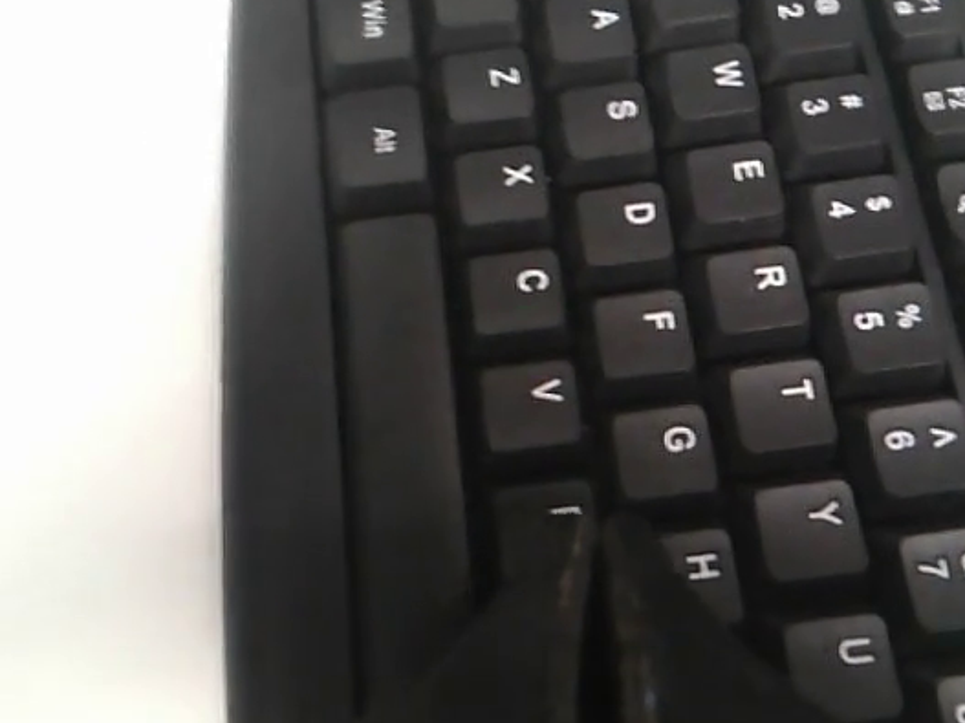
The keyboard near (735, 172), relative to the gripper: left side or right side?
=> Right
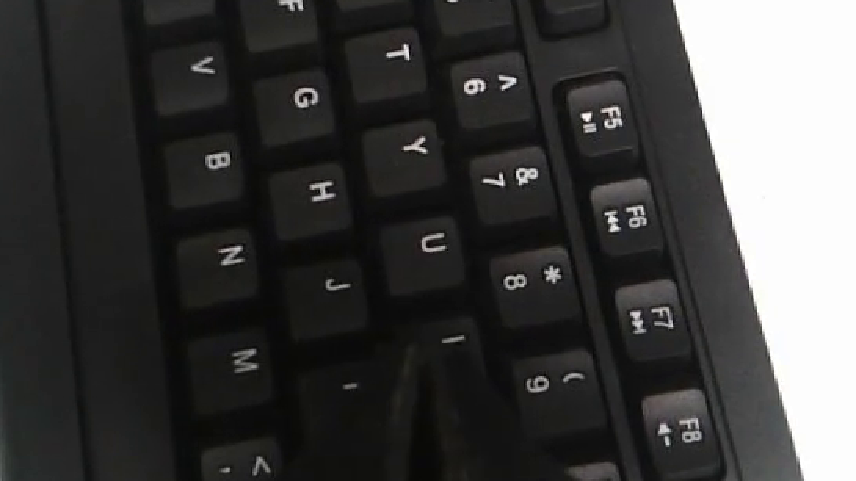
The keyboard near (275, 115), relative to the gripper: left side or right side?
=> Left
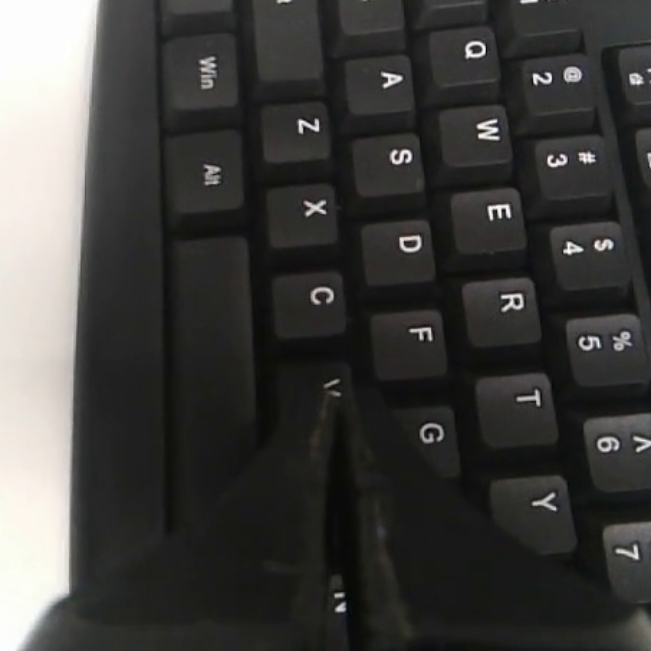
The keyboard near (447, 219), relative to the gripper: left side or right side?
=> Right
